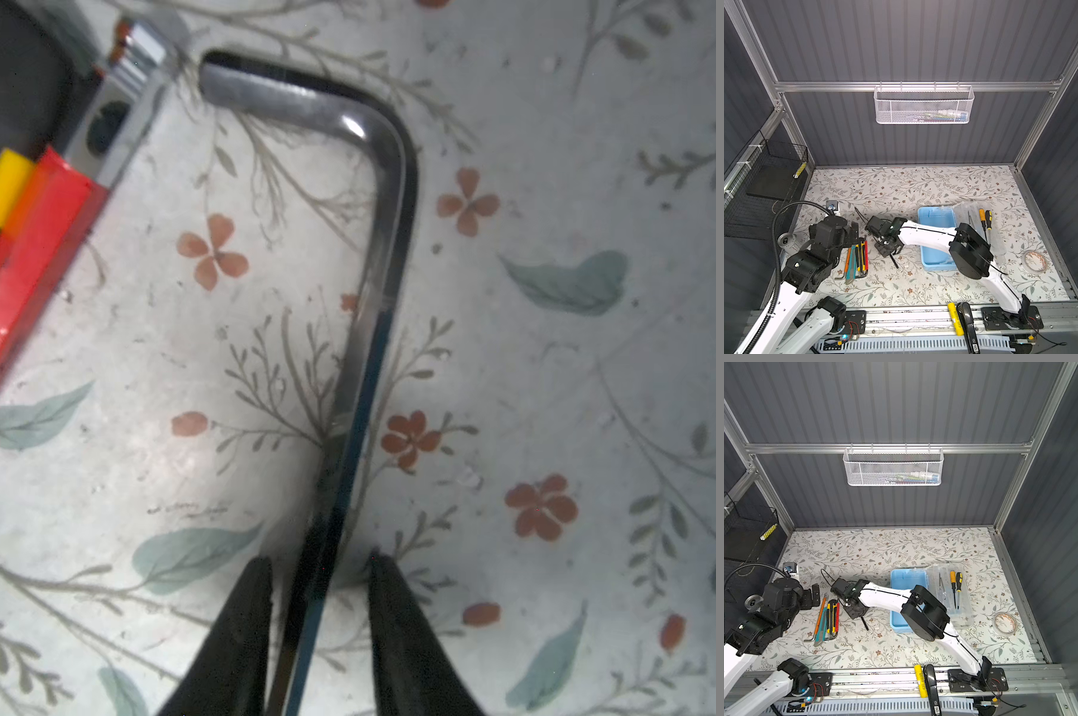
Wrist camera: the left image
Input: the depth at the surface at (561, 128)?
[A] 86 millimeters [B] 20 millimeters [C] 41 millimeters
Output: A
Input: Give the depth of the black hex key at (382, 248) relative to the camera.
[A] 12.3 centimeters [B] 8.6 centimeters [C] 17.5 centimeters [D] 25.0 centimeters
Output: B
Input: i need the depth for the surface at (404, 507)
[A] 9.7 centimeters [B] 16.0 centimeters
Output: A
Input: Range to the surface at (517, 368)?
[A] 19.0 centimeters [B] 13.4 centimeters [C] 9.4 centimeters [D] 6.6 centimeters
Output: C
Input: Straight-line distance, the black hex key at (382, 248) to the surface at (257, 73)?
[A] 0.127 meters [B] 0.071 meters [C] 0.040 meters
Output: C
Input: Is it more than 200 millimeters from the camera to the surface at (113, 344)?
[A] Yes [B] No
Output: B
